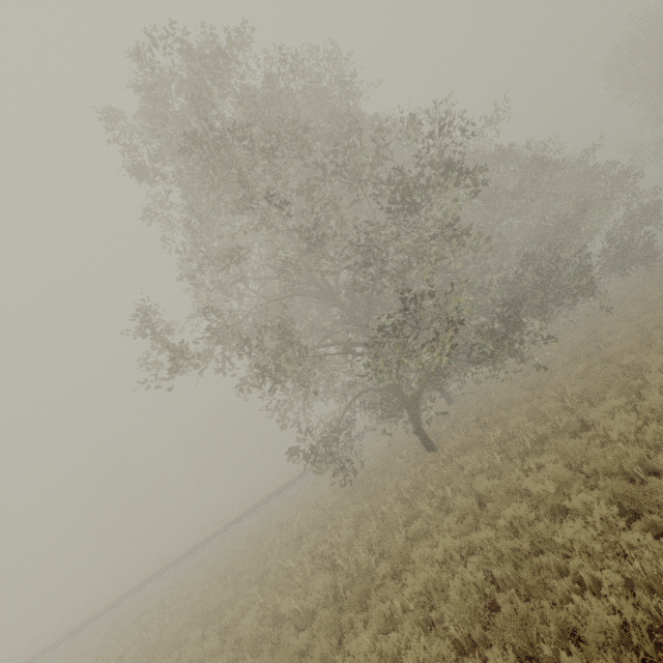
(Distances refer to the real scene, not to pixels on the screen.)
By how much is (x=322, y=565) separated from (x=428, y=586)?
4502 millimetres

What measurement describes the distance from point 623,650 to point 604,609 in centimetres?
52

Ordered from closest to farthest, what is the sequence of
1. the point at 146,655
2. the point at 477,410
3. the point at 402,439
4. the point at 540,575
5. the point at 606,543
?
the point at 606,543 < the point at 540,575 < the point at 146,655 < the point at 477,410 < the point at 402,439

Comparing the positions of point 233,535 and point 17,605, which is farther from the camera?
point 17,605

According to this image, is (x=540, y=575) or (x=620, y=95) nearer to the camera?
(x=540, y=575)

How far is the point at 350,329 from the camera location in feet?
47.8

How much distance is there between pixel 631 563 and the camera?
4.54m

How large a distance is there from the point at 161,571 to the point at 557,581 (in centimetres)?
2631

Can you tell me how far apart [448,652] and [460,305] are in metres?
6.72

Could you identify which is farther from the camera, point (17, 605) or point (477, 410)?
point (17, 605)

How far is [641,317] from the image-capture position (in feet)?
46.1

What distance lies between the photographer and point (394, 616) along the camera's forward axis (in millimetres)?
6105

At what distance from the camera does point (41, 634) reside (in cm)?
2986

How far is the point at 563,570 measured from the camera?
507 cm

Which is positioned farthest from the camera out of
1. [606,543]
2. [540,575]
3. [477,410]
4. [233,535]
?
[233,535]

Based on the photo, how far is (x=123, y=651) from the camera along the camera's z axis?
11.4 metres

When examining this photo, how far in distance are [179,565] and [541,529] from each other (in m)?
23.6

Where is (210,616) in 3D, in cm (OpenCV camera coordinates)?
(-396, 937, 1088)

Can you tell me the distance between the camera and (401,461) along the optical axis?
14562 millimetres
